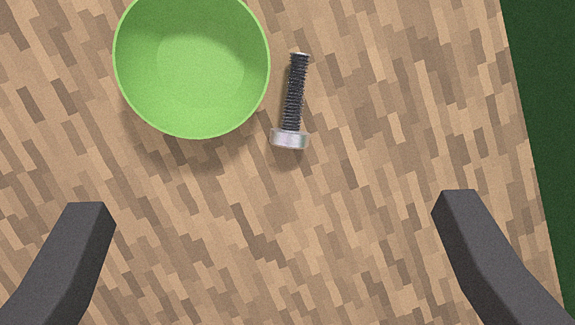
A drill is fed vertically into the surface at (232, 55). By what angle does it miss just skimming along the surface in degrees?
~90 deg

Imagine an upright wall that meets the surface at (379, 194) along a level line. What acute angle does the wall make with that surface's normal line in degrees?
~0 deg

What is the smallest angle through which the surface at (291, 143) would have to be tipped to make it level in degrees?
~2 deg

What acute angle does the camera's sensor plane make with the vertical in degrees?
~76 deg

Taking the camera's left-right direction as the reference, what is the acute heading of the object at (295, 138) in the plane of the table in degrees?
~83 deg

